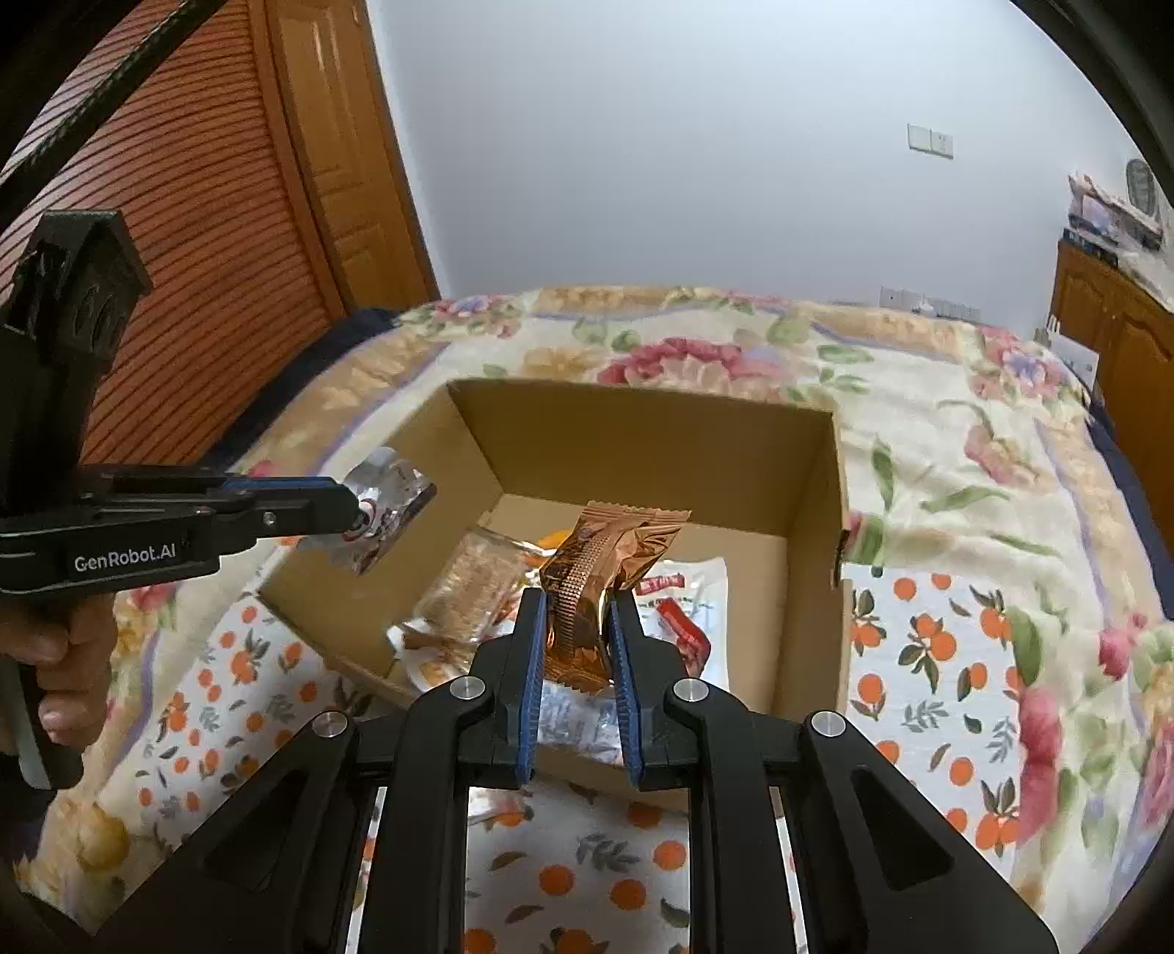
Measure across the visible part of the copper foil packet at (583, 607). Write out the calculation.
Physical span ≈ 5.9 cm
Edge pixels: (550, 678), (631, 507)
Span in pixels = √((631 - 550)² + (678 - 507)²) = 189 px
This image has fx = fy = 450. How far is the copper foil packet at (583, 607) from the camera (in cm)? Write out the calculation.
Depth = focal length × physical span / span in pixels = 450 × 5.9 / 189 = 14.0 cm
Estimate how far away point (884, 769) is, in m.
0.051
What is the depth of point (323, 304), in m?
0.782
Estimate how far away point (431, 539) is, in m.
0.356
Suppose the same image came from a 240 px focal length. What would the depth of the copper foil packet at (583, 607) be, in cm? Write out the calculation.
Depth = focal length × physical span / span in pixels = 240 × 5.9 / 189 = 7.5 cm
